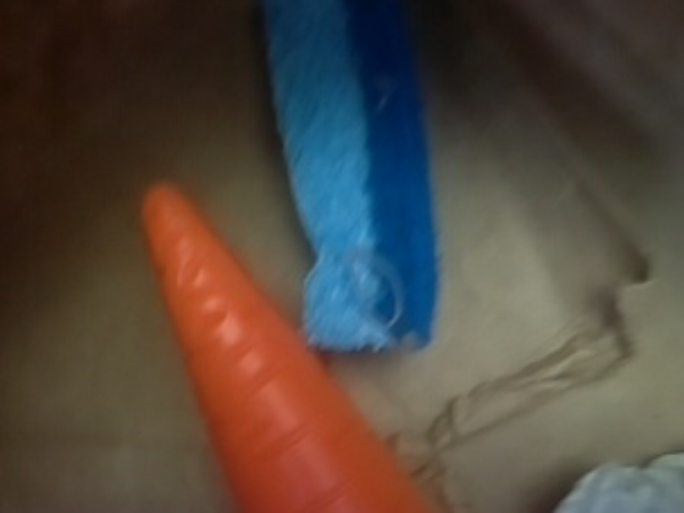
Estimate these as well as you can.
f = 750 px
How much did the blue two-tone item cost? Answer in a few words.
Can't tell from the photo.
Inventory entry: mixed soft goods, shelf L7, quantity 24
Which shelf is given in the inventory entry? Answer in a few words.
Shelf L7
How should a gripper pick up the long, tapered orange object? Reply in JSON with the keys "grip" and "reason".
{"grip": "close gently across its sides, away from the narrow tip", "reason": "the tapered shape could slip out of the grip near the tip"}
What's the camera's distance to the spot at (381, 491)? Roughly is fine.
11 centimetres
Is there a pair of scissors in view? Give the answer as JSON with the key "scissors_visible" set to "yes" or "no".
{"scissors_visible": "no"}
